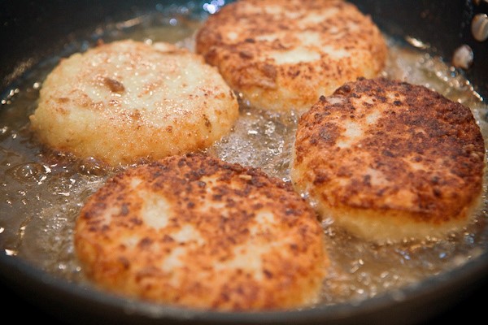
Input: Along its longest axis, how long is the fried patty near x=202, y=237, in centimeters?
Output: about 8.2 cm
